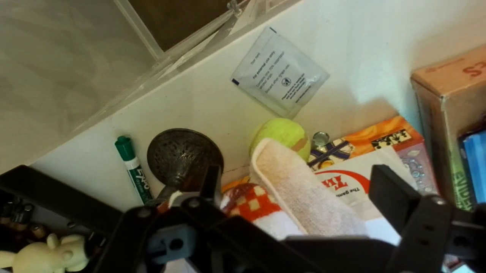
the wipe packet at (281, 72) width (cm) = 8.0
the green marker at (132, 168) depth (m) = 0.329
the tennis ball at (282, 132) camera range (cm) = 25.4
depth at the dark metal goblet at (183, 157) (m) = 0.317
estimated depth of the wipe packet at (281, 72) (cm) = 27.6
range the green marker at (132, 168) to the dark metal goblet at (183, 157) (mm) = 66
